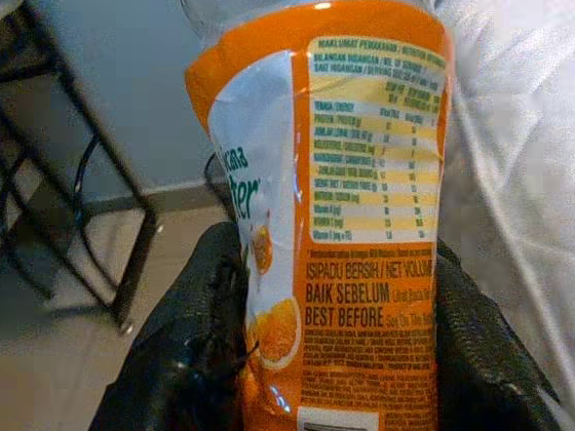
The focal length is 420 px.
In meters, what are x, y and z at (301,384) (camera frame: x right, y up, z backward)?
(0.002, -0.025, -0.062)

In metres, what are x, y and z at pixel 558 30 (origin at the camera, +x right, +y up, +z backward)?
(0.276, 0.190, -0.425)

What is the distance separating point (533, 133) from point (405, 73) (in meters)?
0.360

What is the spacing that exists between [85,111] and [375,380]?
3.465 feet

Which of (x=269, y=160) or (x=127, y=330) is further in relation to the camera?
(x=127, y=330)

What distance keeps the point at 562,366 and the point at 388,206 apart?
277 mm

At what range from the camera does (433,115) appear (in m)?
0.068

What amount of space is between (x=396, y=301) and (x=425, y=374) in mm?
12

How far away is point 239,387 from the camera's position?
0.212 ft

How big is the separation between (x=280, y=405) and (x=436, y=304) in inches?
1.14

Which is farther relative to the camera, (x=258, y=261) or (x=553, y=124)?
(x=553, y=124)

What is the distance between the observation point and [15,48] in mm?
802

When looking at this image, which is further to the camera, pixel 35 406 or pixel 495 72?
pixel 35 406

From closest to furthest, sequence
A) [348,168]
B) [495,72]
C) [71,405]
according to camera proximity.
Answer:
[348,168], [495,72], [71,405]

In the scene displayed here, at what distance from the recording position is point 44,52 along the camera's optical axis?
2.884 ft

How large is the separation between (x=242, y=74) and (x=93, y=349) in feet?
3.574

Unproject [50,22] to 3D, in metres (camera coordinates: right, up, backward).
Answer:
(-0.520, 0.425, -0.897)

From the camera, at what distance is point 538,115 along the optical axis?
1.210ft

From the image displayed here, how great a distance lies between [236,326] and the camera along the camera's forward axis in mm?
68

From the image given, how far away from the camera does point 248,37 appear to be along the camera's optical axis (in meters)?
0.063

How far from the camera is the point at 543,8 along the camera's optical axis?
46.0 centimetres

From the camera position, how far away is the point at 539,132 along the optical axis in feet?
1.172

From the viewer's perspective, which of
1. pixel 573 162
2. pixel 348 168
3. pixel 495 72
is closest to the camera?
pixel 348 168
